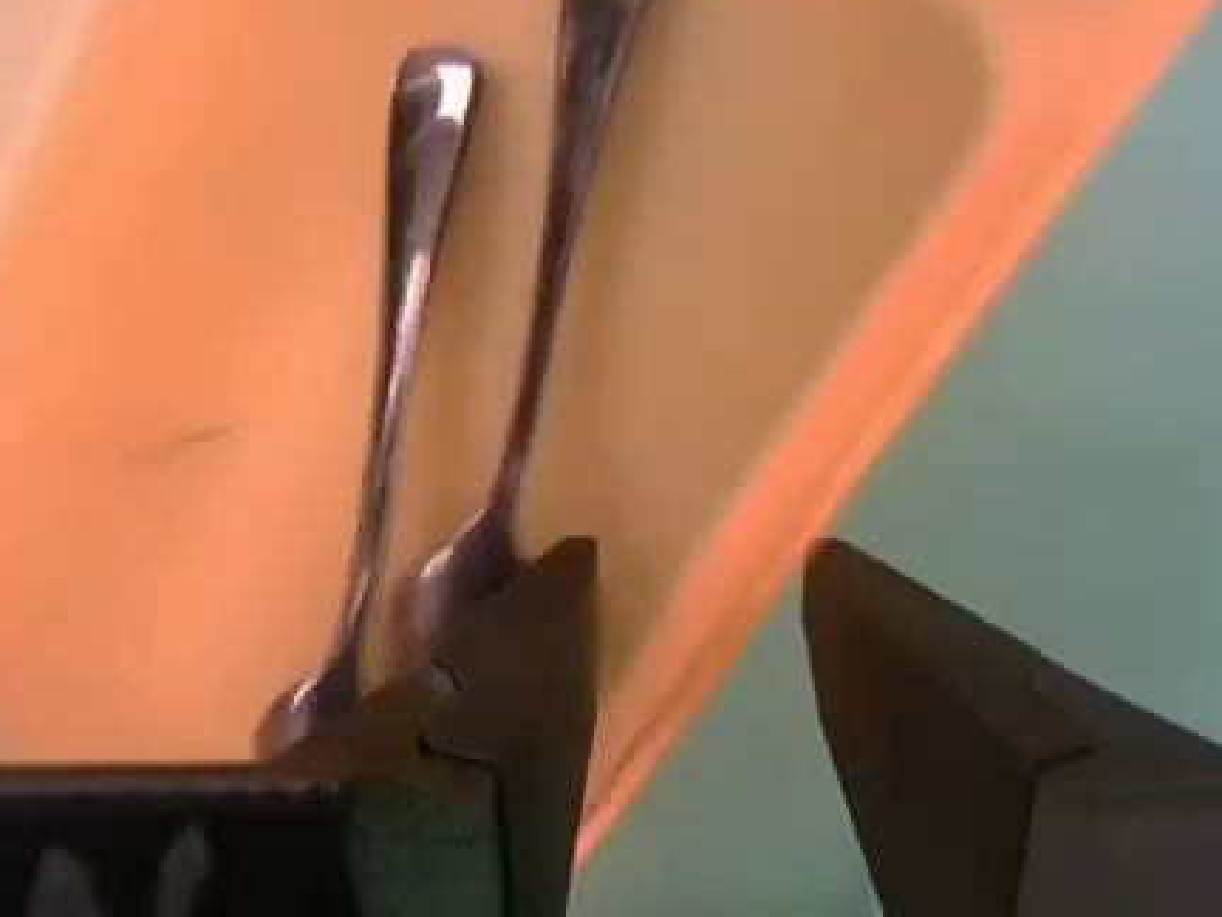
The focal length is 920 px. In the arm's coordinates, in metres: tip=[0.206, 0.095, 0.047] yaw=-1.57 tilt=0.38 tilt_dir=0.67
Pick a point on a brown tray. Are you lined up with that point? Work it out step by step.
Brown tray: pixel (923, 154)
Spot straight below the gripper: (757, 502)
Gap right in the image: about 0.029 m
Gap up in the image: about 0.063 m
Image right, in the arm's axes = (cos(yaw), sin(yaw)) = (cos(-1.57), sin(-1.57)) = (0.001, -1.000)
Image up, in the arm's axes = (-sin(yaw), cos(yaw)) = (1.000, 0.001)
Move = gap right * image right + gap up * image up = 0.029 * (0.001, -1.000) + 0.063 * (1.000, 0.001) = (0.063, -0.029) m
New position = tip + move = (0.206, 0.095) + (0.063, -0.029) = (0.269, 0.066) m
Length of the move = sqrt(0.063^2 + (-0.029)^2) = 0.069 m
Lined up (within 0.02 m)? 0.069 >= 0.02, so no
